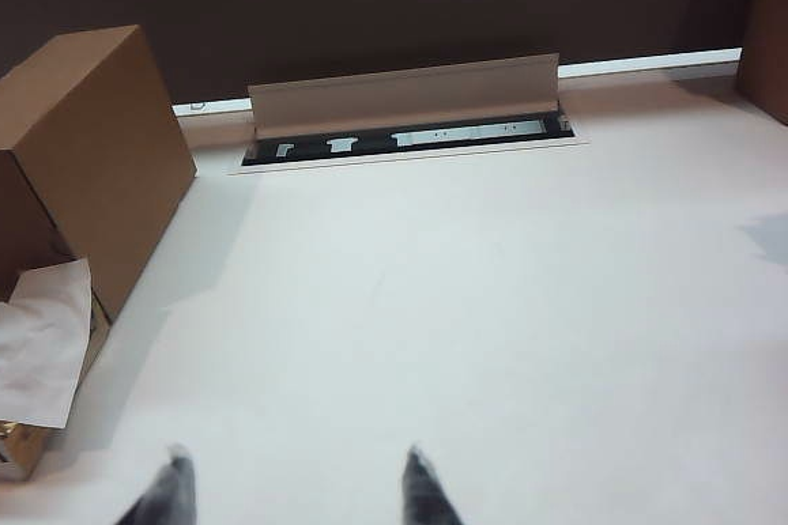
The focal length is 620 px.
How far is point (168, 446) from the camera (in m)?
0.422
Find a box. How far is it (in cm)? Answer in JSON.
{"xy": [67, 165], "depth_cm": 47.5}
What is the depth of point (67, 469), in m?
0.418
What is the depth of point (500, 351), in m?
0.451
